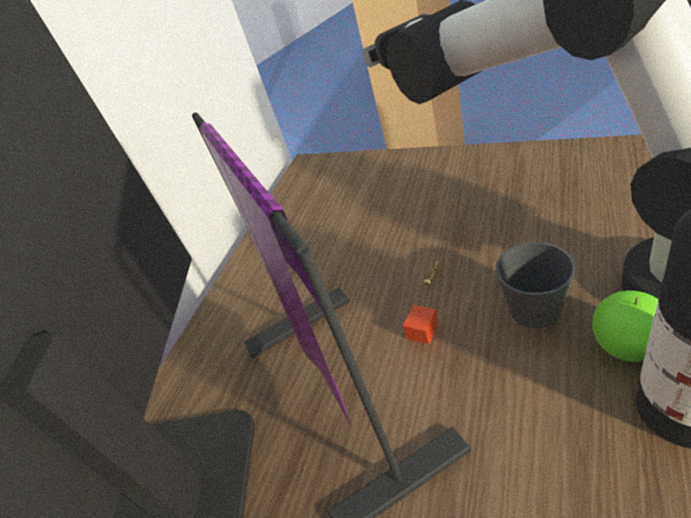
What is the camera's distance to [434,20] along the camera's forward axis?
0.64 meters

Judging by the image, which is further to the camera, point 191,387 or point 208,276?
point 208,276

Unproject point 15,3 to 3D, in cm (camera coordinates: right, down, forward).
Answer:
(-31.2, -24.2, 47.6)

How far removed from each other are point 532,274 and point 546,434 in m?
0.21

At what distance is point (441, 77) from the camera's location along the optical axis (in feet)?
2.11

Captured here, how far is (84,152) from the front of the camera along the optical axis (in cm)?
53.3

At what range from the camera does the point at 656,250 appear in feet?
1.89

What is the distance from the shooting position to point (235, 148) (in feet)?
3.08

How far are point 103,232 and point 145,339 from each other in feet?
0.42

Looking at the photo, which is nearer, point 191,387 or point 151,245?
point 151,245

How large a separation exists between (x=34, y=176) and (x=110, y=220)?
0.11 metres

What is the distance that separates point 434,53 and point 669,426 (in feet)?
1.58

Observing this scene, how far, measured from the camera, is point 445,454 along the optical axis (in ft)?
1.73

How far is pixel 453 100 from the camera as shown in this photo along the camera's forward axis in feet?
7.33

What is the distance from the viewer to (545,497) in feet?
1.59

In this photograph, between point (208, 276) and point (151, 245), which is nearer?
point (151, 245)

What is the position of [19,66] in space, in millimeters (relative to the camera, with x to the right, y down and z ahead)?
(-301, -177, 464)

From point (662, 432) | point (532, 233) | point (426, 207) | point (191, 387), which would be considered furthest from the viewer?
point (426, 207)

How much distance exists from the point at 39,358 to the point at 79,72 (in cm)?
40.7

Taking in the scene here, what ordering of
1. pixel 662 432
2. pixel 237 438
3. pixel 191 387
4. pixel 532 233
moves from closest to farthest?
pixel 662 432
pixel 237 438
pixel 191 387
pixel 532 233

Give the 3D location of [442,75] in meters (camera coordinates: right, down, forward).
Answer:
(0.124, -0.234, 0.643)

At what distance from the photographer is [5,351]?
38.7cm

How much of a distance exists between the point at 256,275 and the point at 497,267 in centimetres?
40.3
